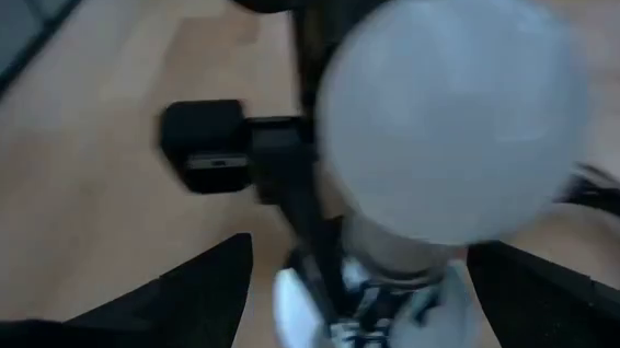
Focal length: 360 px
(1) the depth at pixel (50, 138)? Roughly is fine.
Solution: about 28cm
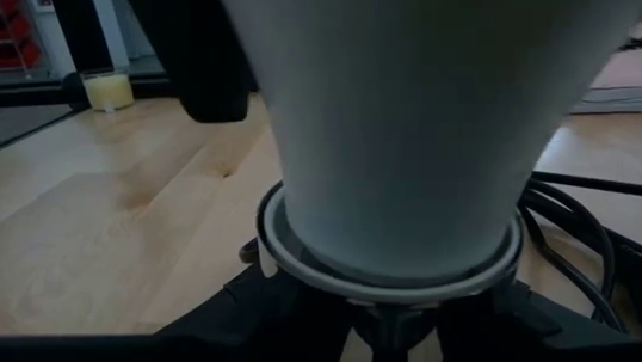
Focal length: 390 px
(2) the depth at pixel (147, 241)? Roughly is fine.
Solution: about 21cm
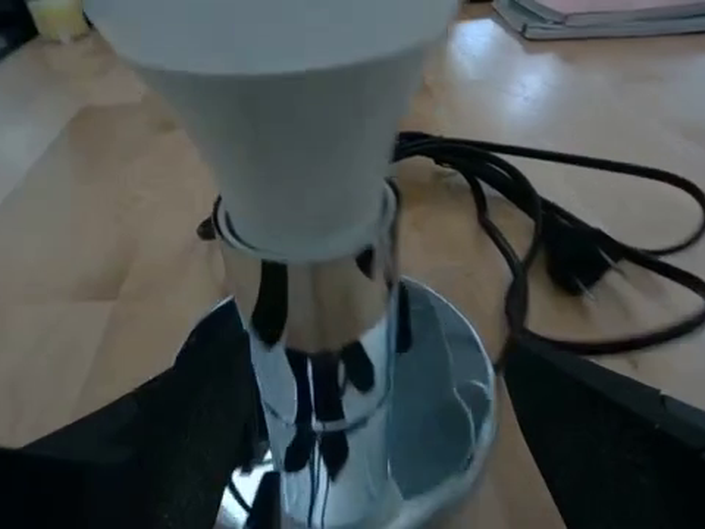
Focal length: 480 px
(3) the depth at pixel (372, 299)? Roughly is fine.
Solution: about 9cm
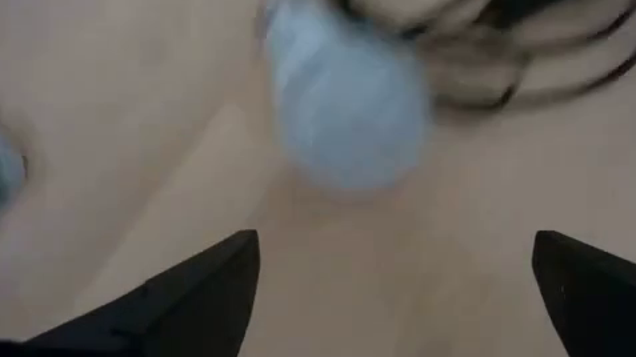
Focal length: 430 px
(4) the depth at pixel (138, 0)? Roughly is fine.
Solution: about 24cm
